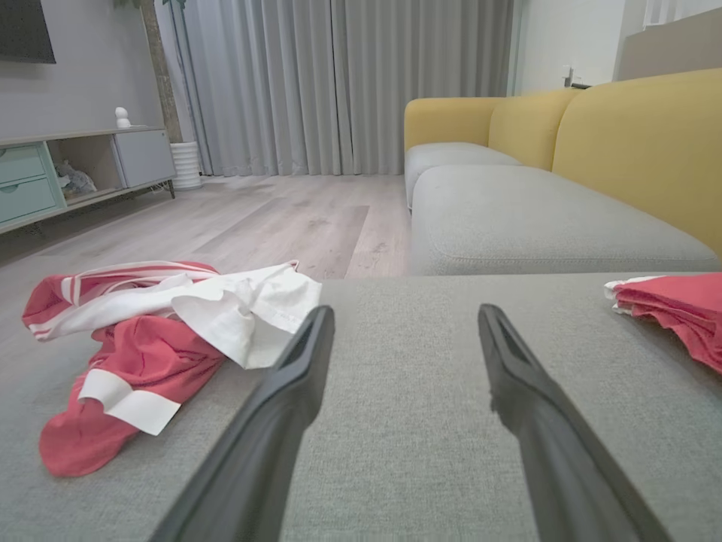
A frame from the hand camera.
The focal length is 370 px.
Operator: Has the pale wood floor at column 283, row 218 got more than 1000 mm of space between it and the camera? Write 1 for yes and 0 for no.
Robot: 1
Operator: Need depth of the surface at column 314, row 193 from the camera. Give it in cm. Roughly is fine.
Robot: 286 cm
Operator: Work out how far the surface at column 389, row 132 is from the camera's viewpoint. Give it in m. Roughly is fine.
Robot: 3.57 m
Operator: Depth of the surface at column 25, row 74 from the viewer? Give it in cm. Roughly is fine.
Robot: 213 cm
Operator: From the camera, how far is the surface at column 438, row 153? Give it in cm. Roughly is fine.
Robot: 203 cm
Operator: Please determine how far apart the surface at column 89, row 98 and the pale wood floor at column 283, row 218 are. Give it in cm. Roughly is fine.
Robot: 156 cm
